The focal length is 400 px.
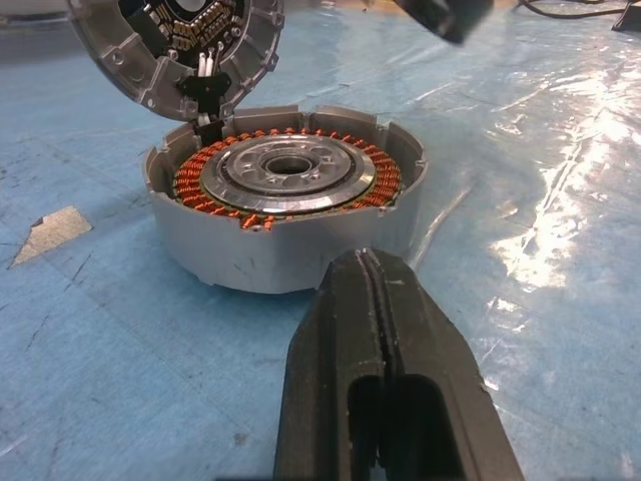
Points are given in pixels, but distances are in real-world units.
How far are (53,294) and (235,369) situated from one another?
0.069m

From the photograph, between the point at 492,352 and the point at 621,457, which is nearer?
the point at 621,457

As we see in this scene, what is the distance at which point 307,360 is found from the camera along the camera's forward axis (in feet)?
0.214

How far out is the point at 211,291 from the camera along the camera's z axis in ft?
0.415

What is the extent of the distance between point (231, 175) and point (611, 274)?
0.434 feet

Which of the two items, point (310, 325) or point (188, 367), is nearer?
point (310, 325)

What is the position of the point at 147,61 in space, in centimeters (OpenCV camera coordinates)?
(-5.8, -6.0, 13.0)

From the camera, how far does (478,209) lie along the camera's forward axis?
167mm

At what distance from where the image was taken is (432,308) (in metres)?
0.075

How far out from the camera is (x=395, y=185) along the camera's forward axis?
131 mm

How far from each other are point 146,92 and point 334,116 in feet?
0.238

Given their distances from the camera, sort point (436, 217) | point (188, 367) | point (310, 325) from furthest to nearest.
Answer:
1. point (436, 217)
2. point (188, 367)
3. point (310, 325)

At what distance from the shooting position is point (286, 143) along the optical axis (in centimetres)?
15.2

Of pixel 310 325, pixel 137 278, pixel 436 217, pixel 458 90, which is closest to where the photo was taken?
pixel 310 325

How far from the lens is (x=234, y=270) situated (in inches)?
4.28

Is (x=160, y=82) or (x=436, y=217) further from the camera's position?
(x=436, y=217)

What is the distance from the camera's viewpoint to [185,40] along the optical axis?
142mm

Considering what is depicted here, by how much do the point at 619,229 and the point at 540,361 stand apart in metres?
0.085

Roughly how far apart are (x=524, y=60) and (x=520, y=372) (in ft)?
1.224

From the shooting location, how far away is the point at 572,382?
9.9 cm

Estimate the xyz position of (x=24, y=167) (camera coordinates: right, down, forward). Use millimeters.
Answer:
(-150, -37, 196)

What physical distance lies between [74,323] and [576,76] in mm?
397

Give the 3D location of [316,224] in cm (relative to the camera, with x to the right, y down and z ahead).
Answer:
(-0.1, -0.4, 10.1)
